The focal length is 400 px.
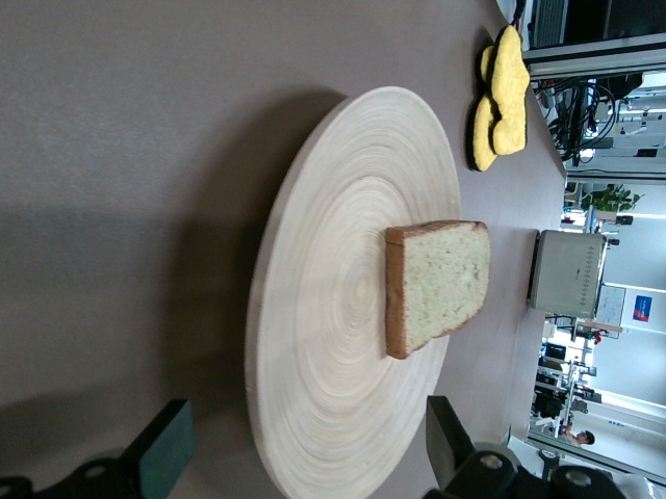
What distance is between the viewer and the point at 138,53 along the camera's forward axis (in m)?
0.16

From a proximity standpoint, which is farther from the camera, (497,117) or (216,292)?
(497,117)

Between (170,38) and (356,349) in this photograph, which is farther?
(356,349)

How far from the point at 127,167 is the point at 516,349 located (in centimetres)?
121.8

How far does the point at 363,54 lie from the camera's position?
30.4 centimetres

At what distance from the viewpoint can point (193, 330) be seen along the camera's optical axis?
8.07 inches

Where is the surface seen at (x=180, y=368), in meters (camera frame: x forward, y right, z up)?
(0.201, -0.078, -0.057)

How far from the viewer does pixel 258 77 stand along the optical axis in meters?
0.22

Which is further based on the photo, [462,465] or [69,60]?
[69,60]

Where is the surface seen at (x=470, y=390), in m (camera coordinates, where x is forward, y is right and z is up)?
(0.744, 0.249, -0.253)

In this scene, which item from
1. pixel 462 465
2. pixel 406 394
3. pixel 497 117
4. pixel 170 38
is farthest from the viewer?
pixel 497 117

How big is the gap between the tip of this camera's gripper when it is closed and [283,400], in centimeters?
6.9

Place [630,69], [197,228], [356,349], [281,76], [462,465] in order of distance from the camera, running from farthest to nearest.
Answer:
[630,69], [356,349], [281,76], [197,228], [462,465]

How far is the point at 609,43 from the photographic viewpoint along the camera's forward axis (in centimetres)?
64.1

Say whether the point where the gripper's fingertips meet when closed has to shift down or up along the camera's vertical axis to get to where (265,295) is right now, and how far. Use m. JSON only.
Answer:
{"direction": "up", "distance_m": 0.044}

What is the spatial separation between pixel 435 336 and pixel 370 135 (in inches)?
8.24

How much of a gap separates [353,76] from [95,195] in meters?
0.21

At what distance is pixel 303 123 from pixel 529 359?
150.5 cm

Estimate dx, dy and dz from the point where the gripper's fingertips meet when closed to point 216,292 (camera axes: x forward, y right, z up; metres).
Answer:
(0.051, -0.053, 0.042)

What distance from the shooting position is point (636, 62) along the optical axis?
2.067ft

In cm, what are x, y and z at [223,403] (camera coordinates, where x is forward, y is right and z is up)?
(23.0, -6.5, -8.6)

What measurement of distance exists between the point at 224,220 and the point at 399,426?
260 millimetres

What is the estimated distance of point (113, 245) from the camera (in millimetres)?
165

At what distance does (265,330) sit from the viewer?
18.4cm

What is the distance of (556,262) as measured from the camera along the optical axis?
1.18m

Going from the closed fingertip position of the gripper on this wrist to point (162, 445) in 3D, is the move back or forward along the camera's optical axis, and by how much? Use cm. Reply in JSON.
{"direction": "back", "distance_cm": 3.8}

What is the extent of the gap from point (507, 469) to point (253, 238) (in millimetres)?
172
